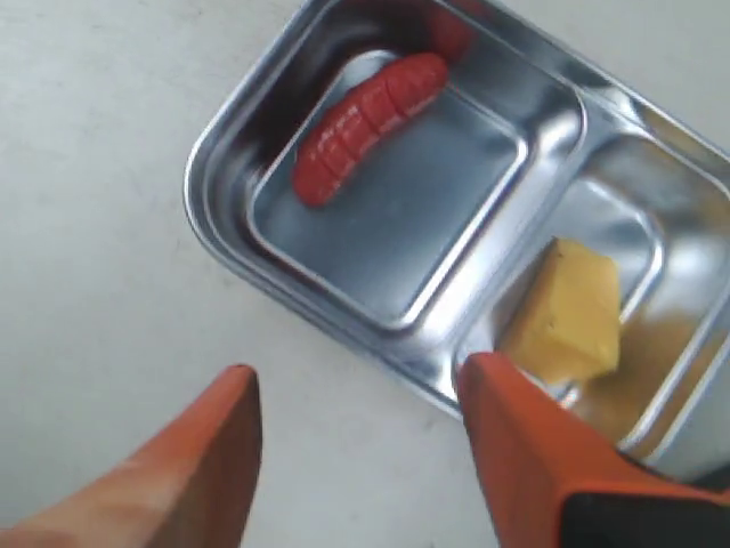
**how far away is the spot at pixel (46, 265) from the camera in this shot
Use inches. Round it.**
Roughly 10 in.

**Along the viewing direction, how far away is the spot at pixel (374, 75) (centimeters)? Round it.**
27 cm, roughly.

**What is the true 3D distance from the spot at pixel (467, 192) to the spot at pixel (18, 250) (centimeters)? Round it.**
About 21 cm, straight-line.

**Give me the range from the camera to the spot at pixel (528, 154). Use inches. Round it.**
The camera is 11 in from the spot at pixel (528, 154).

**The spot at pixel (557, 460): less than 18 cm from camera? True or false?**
true

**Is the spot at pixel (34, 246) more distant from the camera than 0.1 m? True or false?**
true

